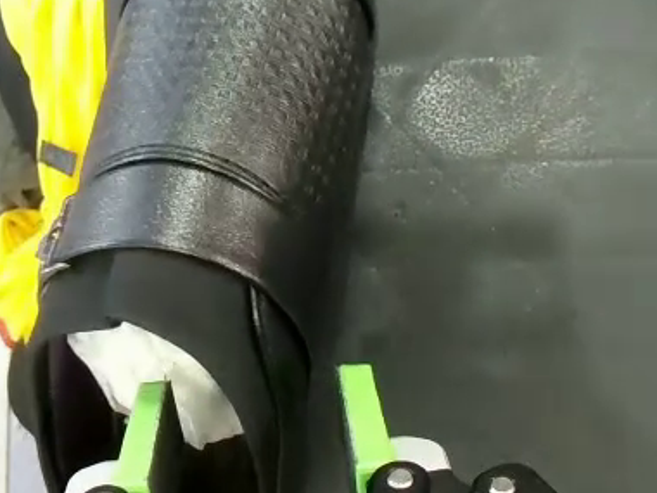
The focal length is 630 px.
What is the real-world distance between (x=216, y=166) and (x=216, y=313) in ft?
0.113

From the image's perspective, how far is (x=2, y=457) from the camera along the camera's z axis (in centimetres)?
137.1

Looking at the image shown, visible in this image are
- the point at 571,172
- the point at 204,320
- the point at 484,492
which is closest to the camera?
the point at 484,492

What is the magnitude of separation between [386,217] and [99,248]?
10.7cm

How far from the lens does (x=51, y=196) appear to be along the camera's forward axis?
0.637 meters

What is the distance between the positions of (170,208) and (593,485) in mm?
179

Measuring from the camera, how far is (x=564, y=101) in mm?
195

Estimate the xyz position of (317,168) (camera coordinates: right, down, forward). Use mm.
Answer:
(-3, -19, 157)

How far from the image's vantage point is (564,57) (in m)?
0.193

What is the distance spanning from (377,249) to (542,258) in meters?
0.056

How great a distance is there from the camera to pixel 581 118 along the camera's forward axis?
194 millimetres

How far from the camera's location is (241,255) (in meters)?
0.135

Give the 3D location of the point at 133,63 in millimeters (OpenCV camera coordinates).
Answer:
(-52, -50, 161)

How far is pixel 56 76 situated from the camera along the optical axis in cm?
57.0

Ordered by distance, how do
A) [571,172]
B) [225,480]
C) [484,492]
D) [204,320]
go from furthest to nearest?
[571,172] > [225,480] > [204,320] > [484,492]

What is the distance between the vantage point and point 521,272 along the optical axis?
20.6cm

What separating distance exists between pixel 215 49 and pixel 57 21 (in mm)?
499

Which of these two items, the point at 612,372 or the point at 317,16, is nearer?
the point at 317,16

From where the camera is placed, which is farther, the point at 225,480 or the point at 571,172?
the point at 571,172

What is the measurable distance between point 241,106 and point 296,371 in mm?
65

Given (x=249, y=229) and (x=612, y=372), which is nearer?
(x=249, y=229)

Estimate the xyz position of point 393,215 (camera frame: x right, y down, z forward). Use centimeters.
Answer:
(2.2, -1.0, 21.3)

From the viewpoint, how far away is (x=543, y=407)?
8.21 inches
